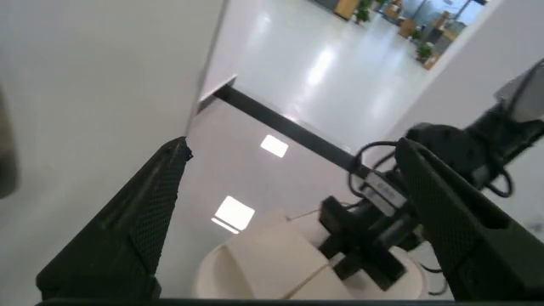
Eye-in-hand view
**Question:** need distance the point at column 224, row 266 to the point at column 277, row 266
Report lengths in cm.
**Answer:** roughly 5.2 cm

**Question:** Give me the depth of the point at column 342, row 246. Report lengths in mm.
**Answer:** roughly 301 mm

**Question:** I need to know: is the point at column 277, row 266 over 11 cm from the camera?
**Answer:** yes

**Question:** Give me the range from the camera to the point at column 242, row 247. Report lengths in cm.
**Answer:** roughly 28.2 cm

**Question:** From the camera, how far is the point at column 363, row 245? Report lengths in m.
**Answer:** roughly 0.284 m

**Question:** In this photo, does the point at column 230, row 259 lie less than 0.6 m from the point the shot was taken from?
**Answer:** yes

